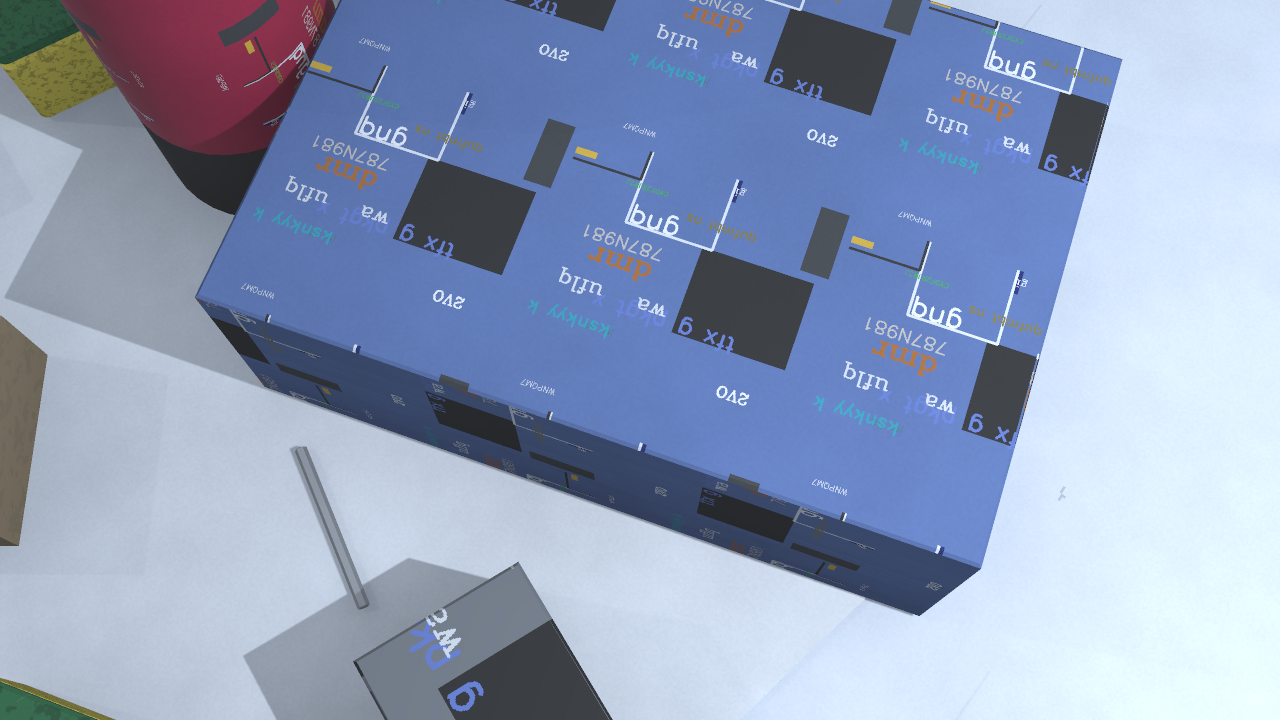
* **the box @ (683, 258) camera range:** 33.3 cm
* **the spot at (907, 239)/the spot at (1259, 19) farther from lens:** the spot at (1259, 19)
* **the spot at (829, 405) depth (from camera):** 32.2 cm
